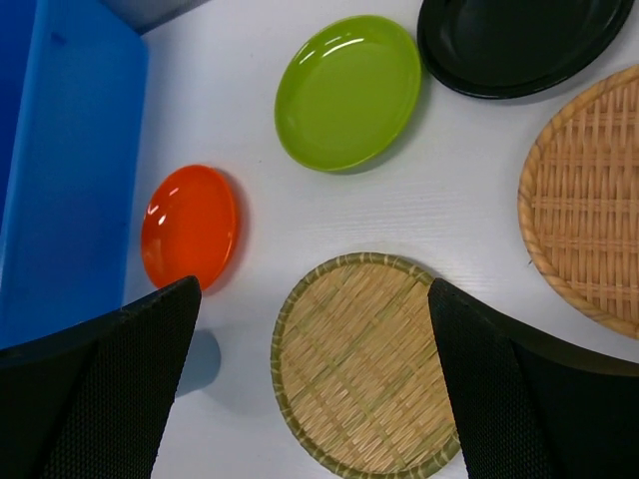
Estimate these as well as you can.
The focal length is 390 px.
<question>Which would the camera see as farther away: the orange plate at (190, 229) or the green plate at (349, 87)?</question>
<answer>The orange plate.</answer>
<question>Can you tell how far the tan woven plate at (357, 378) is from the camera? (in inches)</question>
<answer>Approx. 12.7 inches.</answer>
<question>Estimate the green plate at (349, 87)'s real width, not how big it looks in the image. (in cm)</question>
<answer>Approx. 15.0 centimetres.</answer>
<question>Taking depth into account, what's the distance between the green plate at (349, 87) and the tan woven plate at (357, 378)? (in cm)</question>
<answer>Approx. 26.3 centimetres.</answer>
